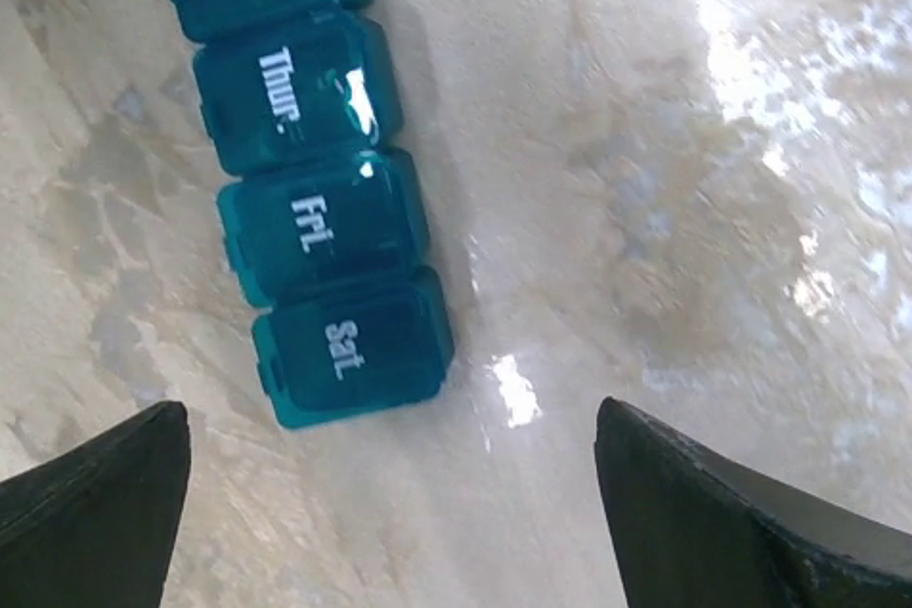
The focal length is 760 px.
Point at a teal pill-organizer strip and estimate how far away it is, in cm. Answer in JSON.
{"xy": [299, 90], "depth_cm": 15.7}
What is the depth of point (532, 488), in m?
0.20
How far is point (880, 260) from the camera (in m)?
0.16
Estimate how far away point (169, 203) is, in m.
0.20
